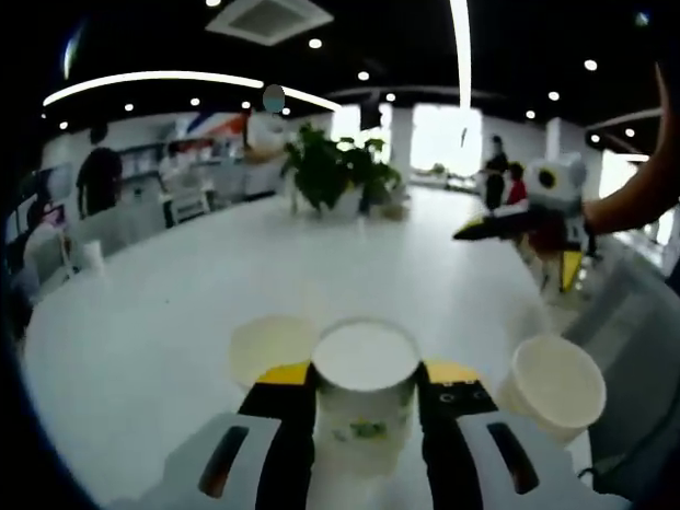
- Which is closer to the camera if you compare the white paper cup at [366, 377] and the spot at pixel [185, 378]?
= white paper cup at [366, 377]
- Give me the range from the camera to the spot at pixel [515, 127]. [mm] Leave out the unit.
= 3263
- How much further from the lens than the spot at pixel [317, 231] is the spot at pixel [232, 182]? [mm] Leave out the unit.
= 2058
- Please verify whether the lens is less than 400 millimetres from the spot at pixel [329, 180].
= no
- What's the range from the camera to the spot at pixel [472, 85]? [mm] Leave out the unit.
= 2941
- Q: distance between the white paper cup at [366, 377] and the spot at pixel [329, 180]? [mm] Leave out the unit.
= 640
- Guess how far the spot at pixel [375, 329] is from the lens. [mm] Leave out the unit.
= 115
